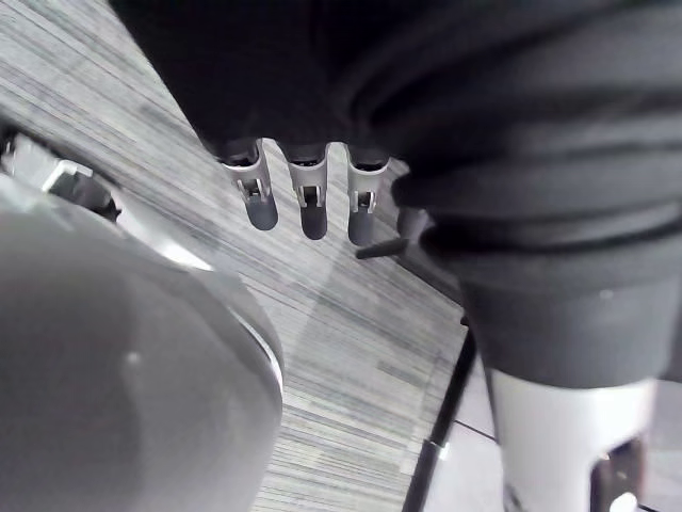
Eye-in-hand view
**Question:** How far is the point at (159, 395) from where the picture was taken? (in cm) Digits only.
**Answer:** 13.0

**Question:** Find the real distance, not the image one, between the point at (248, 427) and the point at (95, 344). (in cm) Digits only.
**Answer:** 8.3

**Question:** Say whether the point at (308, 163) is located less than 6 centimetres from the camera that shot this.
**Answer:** no

